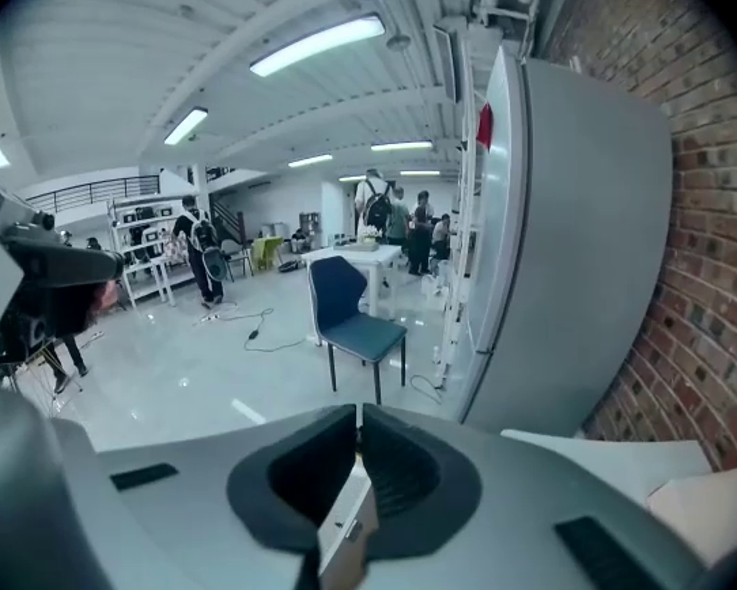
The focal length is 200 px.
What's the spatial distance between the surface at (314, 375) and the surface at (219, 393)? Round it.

68 cm

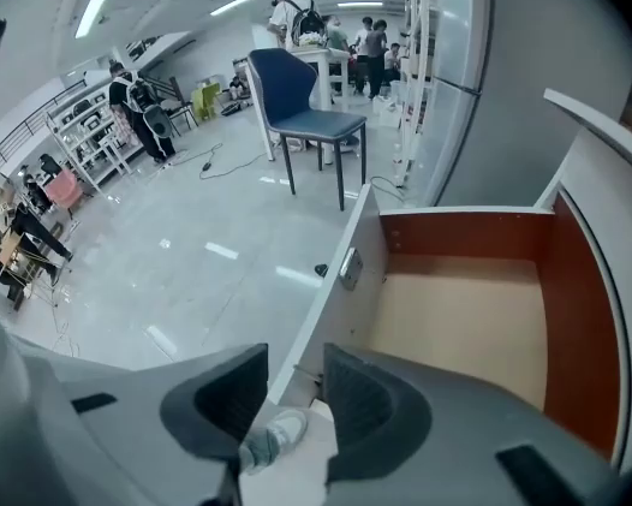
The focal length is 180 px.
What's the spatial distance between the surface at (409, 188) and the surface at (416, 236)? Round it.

83 cm

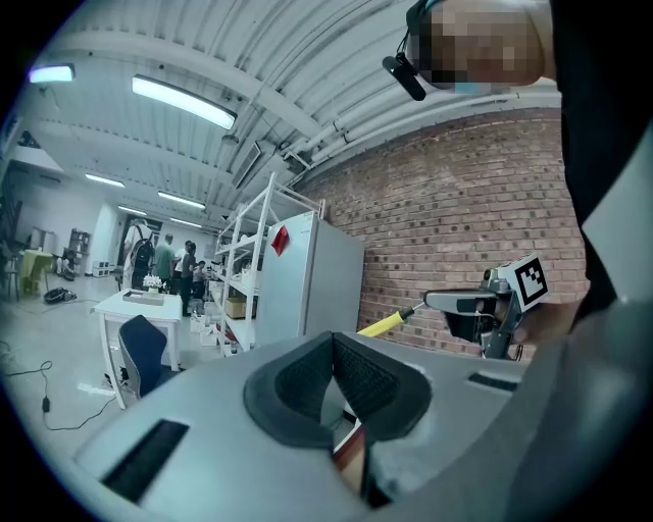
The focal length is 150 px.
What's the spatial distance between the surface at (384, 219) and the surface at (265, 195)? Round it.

96 cm

